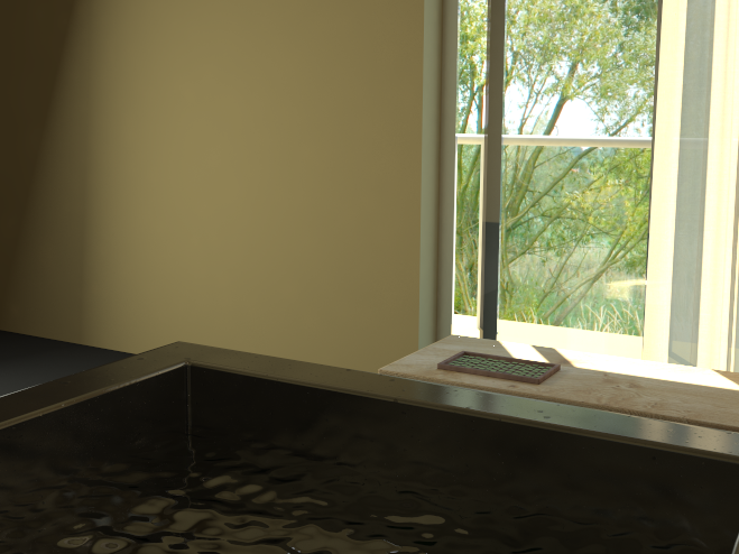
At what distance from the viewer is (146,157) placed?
4.34m

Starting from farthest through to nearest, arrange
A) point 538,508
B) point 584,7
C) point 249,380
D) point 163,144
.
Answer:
1. point 163,144
2. point 584,7
3. point 249,380
4. point 538,508

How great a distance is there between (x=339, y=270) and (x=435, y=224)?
1.39 ft

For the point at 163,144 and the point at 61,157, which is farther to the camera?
the point at 61,157

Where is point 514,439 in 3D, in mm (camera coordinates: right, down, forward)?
(179, 201, 1271)

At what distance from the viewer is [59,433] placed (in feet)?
4.20

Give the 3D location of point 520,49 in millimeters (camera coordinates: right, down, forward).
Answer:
(550, -829, 3646)

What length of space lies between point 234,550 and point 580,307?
272 centimetres

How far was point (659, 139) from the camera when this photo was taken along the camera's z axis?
3263mm

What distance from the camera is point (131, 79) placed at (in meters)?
4.31

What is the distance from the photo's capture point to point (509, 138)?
3716mm

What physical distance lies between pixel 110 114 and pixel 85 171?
31cm

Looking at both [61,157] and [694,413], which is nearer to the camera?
[694,413]

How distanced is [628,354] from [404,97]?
4.04 ft

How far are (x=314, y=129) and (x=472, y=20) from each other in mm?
734

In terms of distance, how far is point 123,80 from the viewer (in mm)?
4337

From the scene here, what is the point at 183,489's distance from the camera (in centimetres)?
131

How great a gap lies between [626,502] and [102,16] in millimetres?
3756

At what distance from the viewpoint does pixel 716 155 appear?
319cm

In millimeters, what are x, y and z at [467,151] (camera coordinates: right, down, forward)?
(369, -476, 3803)

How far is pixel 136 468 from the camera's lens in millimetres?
1373

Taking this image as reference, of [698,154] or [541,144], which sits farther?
[541,144]

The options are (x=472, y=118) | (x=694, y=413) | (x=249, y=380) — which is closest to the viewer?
(x=249, y=380)
